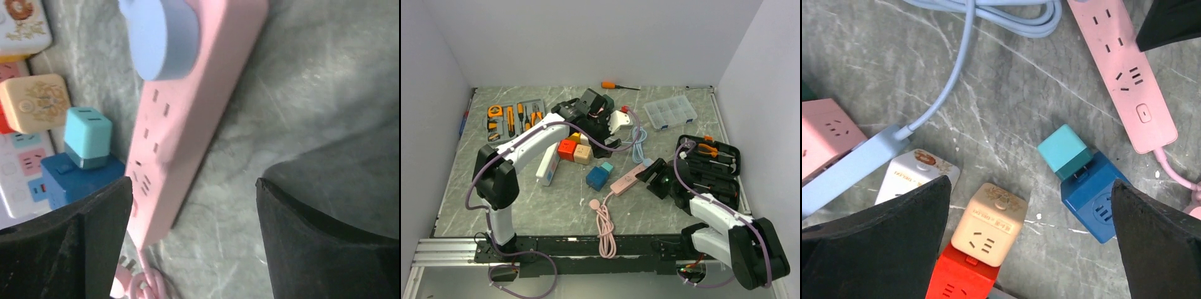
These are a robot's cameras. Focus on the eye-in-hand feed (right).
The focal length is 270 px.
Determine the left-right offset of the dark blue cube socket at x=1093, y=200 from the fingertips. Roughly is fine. 53 mm to the right
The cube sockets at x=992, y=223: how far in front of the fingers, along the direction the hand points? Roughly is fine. 27 mm
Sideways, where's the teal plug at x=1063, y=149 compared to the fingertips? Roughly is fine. 26 mm to the right
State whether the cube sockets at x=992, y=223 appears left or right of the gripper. Left
